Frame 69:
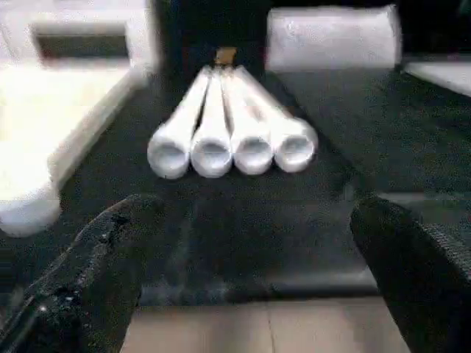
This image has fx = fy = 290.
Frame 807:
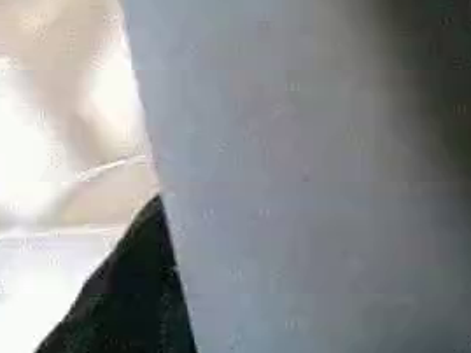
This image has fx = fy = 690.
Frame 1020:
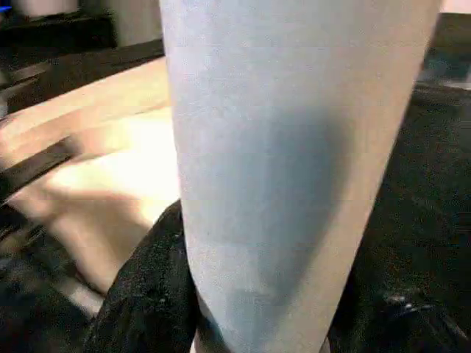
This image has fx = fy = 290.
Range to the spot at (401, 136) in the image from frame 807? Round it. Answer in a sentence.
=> The spot at (401, 136) in the image from frame 807 lies at roughly 2 inches from the camera.
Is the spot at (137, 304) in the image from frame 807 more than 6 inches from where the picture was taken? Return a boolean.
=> False
